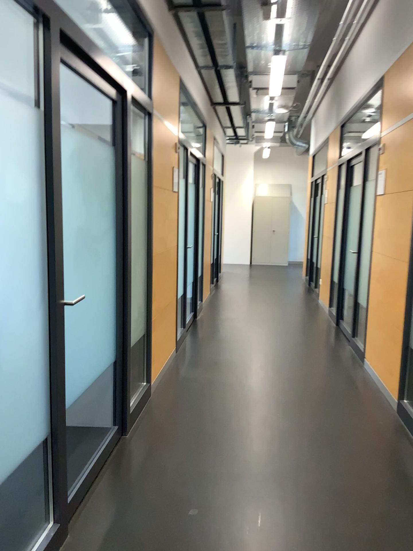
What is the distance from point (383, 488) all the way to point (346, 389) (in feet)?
4.47

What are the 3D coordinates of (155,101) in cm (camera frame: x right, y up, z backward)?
(-38, 124, -331)

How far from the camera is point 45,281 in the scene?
1.76 meters

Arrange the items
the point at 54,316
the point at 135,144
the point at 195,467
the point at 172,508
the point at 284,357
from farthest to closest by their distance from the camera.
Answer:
the point at 284,357, the point at 135,144, the point at 195,467, the point at 172,508, the point at 54,316

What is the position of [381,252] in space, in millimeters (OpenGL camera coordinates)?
(1463, 186, -3875)

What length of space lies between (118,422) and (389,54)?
372cm

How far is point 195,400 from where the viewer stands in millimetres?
3410

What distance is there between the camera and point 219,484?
235cm

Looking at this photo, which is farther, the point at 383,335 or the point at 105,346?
the point at 383,335

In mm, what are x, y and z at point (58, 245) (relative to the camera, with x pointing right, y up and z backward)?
(-569, 109, -1749)

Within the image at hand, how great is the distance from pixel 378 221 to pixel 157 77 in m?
2.16

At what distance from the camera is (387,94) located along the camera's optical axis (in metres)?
3.71

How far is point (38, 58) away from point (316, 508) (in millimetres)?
2266

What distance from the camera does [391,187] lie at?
3.70 metres

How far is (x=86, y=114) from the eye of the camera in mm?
3652

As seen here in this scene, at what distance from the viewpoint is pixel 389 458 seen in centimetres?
266

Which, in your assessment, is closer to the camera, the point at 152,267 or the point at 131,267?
the point at 131,267

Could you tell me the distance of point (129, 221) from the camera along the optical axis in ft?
8.98

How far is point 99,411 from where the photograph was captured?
2906 millimetres

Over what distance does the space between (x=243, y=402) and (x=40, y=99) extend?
2.48 metres

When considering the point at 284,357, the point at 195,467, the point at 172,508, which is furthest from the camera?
the point at 284,357

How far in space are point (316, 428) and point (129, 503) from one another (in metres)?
1.36
